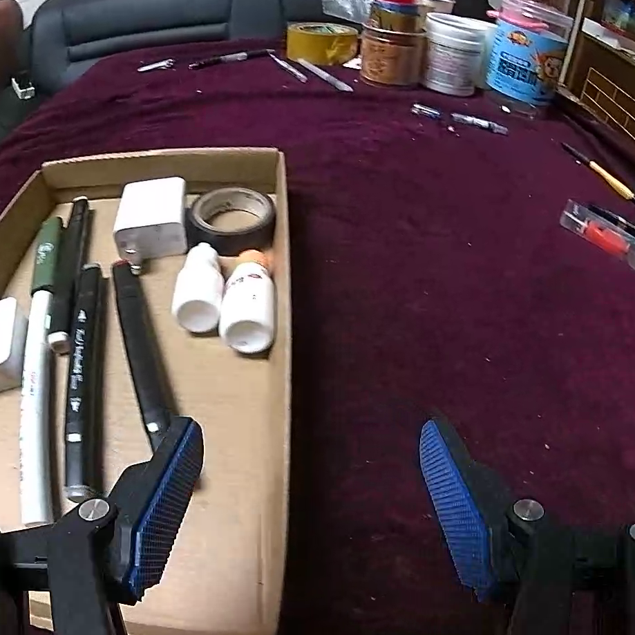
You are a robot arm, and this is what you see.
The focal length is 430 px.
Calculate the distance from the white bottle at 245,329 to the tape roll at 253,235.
8.1 centimetres
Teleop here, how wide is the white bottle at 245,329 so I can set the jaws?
2.7 centimetres
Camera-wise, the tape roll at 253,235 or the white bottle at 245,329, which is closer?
the white bottle
